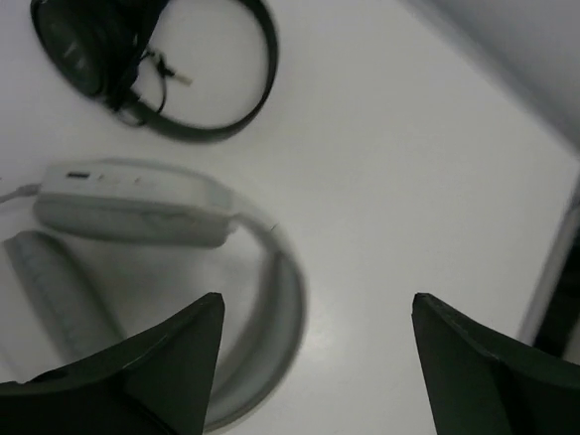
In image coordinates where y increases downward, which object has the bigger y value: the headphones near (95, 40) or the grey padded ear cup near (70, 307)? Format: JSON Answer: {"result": "the grey padded ear cup"}
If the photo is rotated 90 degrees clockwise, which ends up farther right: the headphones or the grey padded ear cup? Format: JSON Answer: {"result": "the headphones"}
